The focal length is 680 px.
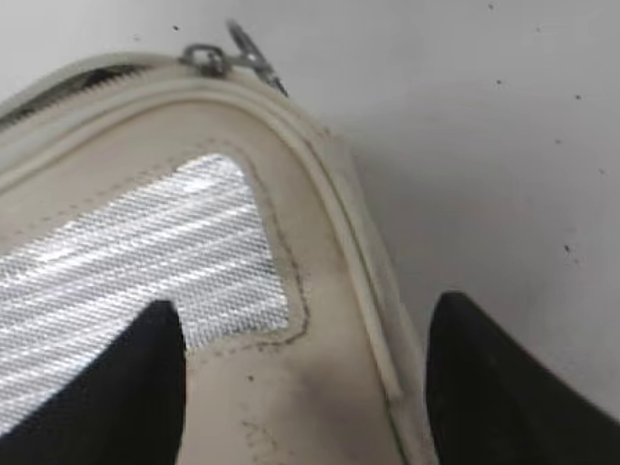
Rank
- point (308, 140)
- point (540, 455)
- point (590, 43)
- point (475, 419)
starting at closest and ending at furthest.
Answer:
1. point (540, 455)
2. point (475, 419)
3. point (308, 140)
4. point (590, 43)

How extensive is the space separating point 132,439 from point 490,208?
0.205 m

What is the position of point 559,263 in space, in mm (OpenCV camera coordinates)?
(97, 12, 267)

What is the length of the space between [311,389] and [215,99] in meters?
0.063

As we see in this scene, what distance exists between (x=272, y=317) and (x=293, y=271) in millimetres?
11

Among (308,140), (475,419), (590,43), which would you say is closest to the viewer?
(475,419)

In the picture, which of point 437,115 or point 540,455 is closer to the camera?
point 540,455

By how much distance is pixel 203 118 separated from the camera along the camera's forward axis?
5.58 inches

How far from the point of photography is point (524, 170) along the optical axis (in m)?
0.268

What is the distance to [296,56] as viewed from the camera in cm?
27.8

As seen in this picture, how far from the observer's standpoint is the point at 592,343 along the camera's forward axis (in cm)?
26.6

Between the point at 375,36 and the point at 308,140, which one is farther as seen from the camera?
the point at 375,36

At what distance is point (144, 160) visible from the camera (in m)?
0.145

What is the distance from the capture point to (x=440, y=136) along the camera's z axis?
10.69 inches

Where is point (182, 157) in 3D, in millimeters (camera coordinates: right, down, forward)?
(-27, -16, 144)

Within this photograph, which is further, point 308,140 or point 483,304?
point 483,304

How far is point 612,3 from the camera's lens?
0.261 metres

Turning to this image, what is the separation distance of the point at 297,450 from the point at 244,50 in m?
0.184

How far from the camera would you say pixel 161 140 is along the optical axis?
0.473 ft

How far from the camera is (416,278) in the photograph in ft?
0.899

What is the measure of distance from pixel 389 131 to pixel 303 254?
0.146 m

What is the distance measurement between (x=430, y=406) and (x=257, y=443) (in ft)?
0.139

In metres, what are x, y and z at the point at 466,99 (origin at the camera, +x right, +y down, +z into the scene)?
(0.062, -0.053, 0.270)
